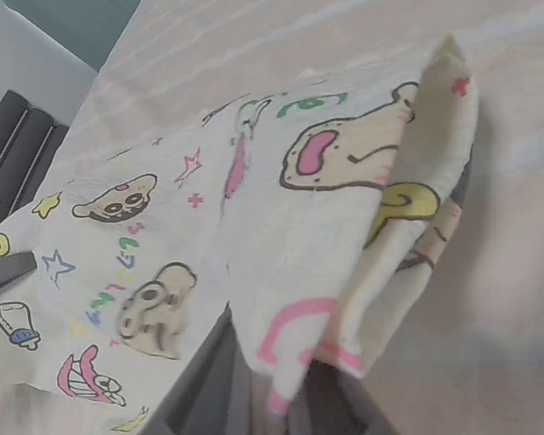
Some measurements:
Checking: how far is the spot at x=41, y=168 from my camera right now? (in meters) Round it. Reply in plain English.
Seen from the camera, the spot at x=41, y=168 lies at a depth of 1.72 m.
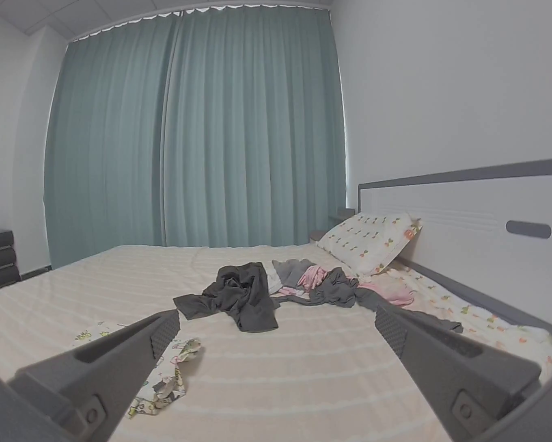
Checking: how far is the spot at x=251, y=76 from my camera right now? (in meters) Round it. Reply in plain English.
Seen from the camera, the spot at x=251, y=76 lies at a depth of 1.69 m.
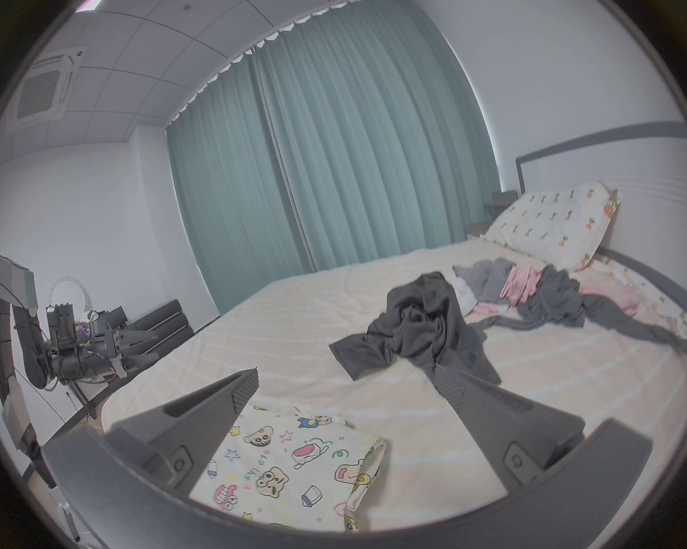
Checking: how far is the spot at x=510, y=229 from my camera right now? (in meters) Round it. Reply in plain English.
Seen from the camera, the spot at x=510, y=229 lies at a depth of 0.71 m.
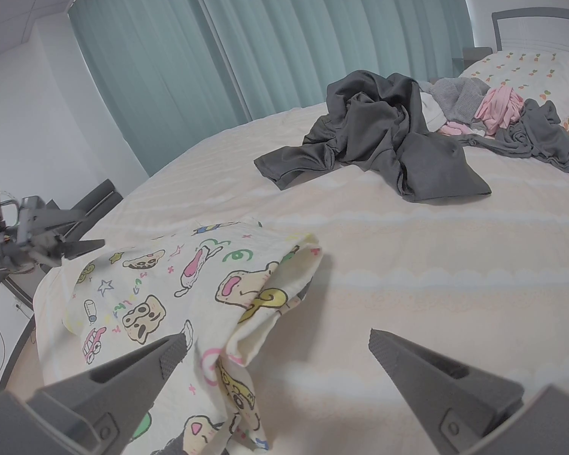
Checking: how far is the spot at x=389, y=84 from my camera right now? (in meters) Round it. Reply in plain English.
Seen from the camera, the spot at x=389, y=84 lies at a depth of 0.24 m.
